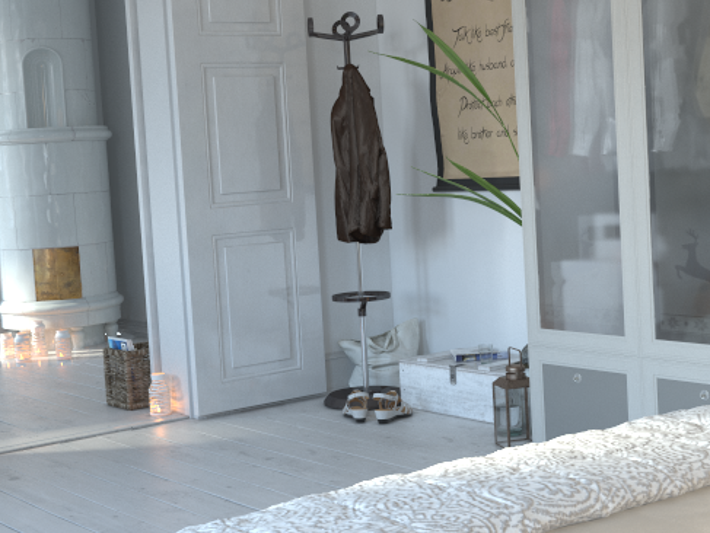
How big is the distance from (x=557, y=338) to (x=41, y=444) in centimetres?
211

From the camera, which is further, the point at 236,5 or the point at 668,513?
the point at 236,5

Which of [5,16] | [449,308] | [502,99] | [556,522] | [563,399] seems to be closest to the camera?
[556,522]

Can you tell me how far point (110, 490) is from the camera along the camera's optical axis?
4.30 m

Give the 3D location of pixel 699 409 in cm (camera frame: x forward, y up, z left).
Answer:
(220, -24, -58)

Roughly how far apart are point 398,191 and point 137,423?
1619 millimetres

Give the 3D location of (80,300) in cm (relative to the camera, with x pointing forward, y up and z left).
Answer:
(772, -21, 165)

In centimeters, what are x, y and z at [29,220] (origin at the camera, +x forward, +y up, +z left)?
(764, 27, 193)

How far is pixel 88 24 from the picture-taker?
786 cm

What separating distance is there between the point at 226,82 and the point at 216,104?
107 millimetres

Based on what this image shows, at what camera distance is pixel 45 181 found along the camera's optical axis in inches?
300

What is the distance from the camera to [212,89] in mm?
5378

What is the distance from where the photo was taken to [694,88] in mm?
6332

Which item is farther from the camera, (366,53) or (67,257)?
(67,257)

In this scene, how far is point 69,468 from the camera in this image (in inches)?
183

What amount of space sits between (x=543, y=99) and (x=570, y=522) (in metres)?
5.40

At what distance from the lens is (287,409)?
553 cm

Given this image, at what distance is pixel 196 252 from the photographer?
5.35m

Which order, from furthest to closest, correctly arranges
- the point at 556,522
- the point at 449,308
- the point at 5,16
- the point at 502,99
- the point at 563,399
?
the point at 5,16 > the point at 449,308 > the point at 502,99 > the point at 563,399 > the point at 556,522

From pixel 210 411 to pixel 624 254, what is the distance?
2.11 meters

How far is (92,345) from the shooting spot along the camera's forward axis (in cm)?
789

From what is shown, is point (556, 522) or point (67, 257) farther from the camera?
point (67, 257)

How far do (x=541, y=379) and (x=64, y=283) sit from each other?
411 centimetres
